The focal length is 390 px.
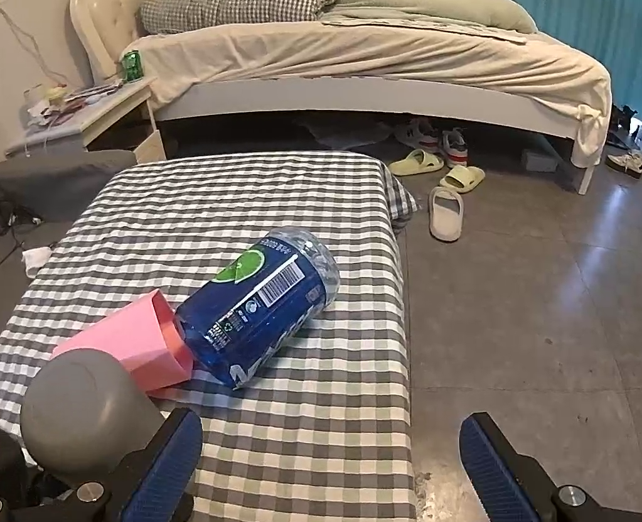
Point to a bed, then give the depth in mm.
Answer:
(364, 56), 1260 mm

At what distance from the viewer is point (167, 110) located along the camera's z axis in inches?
56.27

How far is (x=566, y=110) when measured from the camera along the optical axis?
1200 mm

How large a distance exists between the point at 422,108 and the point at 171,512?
146.8 centimetres

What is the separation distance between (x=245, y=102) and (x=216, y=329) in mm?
1361

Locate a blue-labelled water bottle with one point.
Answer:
[263, 304]

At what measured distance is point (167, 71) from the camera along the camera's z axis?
1.345 m

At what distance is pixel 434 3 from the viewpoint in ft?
4.888

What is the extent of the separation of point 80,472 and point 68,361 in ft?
0.184

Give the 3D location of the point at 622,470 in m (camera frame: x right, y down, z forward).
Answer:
(0.693, 0.451, 0.582)

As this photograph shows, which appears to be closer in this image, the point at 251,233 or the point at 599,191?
the point at 251,233

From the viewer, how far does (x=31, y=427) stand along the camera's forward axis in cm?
13.1

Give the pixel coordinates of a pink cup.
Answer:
(132, 343)

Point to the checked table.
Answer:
(308, 516)

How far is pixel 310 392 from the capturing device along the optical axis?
256 millimetres

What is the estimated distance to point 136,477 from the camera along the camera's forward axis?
0.072 metres

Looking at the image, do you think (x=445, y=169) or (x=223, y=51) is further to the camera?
(x=445, y=169)

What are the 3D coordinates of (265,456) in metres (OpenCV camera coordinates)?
(-0.036, 0.122, 0.220)

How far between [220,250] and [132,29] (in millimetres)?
1641

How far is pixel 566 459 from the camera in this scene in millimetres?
632
